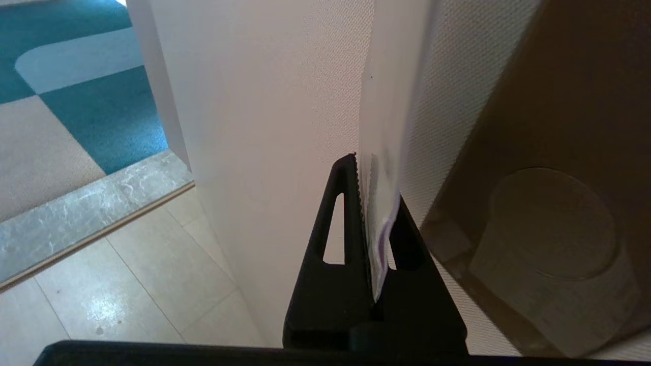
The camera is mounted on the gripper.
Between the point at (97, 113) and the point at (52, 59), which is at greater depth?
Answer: The point at (52, 59)
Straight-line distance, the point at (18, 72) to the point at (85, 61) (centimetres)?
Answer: 28 centimetres
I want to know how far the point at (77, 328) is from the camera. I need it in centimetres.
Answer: 88 centimetres
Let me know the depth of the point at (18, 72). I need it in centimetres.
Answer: 159 centimetres
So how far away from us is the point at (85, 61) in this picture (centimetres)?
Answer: 174 centimetres
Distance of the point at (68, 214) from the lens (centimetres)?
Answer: 109 centimetres
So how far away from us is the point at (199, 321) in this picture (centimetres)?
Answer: 93 centimetres
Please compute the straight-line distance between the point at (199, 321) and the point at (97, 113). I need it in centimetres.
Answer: 112 centimetres
